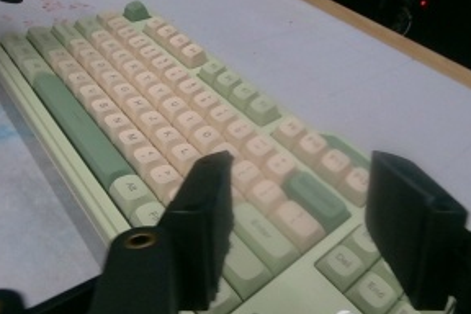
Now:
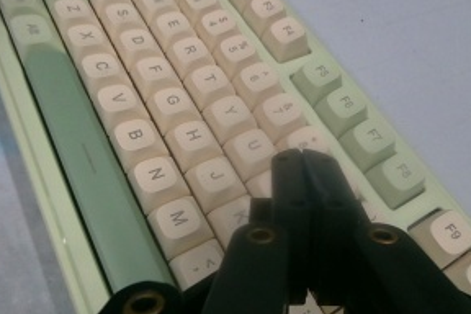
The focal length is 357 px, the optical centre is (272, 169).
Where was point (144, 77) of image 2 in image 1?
[107, 81]
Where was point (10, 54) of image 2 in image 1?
[23, 81]
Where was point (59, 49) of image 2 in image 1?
[52, 74]
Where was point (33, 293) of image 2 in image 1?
[47, 198]
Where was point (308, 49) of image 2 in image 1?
[207, 60]
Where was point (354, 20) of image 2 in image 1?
[248, 53]
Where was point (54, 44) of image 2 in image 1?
[49, 72]
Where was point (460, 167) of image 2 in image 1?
[323, 121]
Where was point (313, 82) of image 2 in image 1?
[209, 72]
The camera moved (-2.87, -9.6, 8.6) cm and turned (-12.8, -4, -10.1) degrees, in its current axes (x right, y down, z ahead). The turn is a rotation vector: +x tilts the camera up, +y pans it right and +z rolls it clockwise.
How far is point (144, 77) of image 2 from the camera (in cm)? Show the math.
Match in image 1: (107, 81)
Lens distortion: small
With the camera's turn undone = (107, 81) rotated by (12.8, 4, 10.1) degrees = (149, -34)
Disparity in y = -34 − 77 = -111 px
Pixels from centre = -34 − 169 = -203 px
Depth = (focal length × move down − pixels from centre × move ahead) ÷ disparity = (357 × (-9.6) − (-203) × 8.6) ÷ (-111) = (-3427.2 − (-1745.8)) ÷ (-111) = -1681.4 ÷ (-111) = 15.1 cm
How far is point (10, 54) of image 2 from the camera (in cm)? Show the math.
Match in image 1: (23, 81)
Lens distortion: small
With the camera's turn undone = (23, 81) rotated by (12.8, 4, 10.1) degrees = (63, -48)
Disparity in y = -48 − 54 = -102 px
Pixels from centre = -48 − 169 = -217 px
Depth = (focal length × move down − pixels from centre × move ahead) ÷ disparity = (357 × (-9.6) − (-217) × 8.6) ÷ (-102) = (-3427.2 − (-1866.2)) ÷ (-102) = -1561 ÷ (-102) = 15.3 cm
